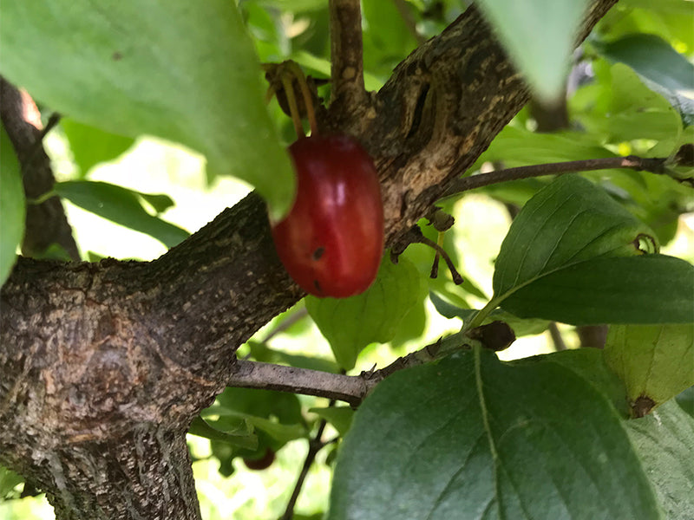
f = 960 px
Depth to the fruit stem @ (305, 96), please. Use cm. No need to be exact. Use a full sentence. The distance between the camera and the fruit stem @ (305, 96) comes out to 11 cm.
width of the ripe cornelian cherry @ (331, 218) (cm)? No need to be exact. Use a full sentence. From the image, the width of the ripe cornelian cherry @ (331, 218) is estimated at 1 cm.
